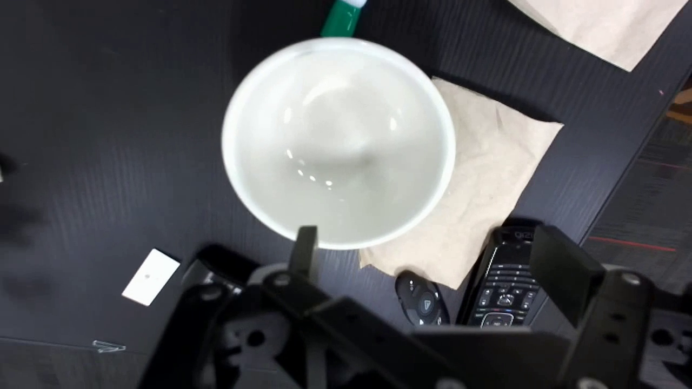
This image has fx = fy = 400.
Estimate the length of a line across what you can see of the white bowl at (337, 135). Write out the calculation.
Actual size ~ 12.5 cm
Edges: (226, 112), (451, 173)
Size in pixels = sqrt((451 - 226)**2 + (173 - 112)**2) = 233 px
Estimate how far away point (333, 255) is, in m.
0.344
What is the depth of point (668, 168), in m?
1.170
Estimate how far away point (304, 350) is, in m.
0.099
